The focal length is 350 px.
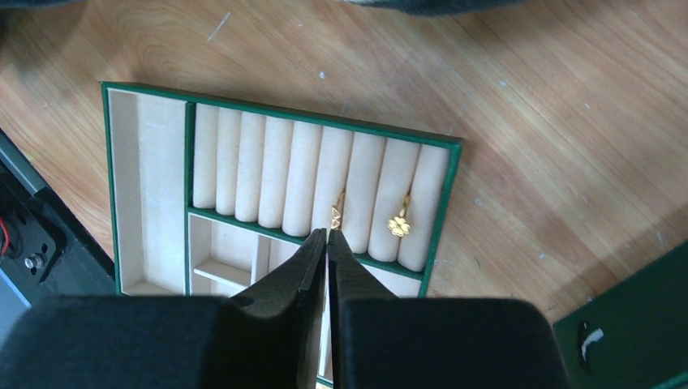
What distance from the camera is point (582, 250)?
162 millimetres

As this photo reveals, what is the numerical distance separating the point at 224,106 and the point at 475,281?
0.16m

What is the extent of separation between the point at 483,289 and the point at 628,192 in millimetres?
79

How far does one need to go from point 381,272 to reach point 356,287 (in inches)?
4.14

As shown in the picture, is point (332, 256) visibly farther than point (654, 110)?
No

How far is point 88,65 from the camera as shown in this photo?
0.24 meters

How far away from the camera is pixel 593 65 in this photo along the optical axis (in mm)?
143

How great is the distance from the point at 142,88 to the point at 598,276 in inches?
10.31

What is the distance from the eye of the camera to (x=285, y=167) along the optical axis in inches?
7.39

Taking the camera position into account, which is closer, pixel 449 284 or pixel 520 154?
pixel 520 154

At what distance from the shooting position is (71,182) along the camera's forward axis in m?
0.28

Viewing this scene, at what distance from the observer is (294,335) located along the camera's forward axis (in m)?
0.06

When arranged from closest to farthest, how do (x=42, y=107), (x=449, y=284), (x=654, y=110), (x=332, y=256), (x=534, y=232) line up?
(x=332, y=256), (x=654, y=110), (x=534, y=232), (x=449, y=284), (x=42, y=107)

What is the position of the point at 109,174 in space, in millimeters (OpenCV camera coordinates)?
(-154, -12, 230)

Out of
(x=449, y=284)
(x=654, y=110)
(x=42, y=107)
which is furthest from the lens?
(x=42, y=107)

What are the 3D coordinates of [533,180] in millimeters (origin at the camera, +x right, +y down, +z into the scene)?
(90, -6, 162)

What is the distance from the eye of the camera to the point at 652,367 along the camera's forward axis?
118mm

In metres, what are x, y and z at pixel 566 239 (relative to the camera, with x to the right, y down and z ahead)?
(0.107, 0.022, 0.163)

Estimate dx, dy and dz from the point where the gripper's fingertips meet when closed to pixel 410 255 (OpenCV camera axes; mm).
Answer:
(40, 12, 22)

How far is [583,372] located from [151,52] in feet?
0.94

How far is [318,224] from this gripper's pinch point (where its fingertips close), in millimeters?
40

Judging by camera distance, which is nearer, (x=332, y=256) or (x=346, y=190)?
(x=332, y=256)

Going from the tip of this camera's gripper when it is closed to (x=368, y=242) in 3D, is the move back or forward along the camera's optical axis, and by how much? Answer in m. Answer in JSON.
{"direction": "forward", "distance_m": 0.033}

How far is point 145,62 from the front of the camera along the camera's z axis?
227 mm

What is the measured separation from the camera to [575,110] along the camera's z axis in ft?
0.49

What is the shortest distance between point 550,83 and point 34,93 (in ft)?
1.17

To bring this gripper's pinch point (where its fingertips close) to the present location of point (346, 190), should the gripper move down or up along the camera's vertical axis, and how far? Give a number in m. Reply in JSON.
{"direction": "up", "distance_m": 0.020}
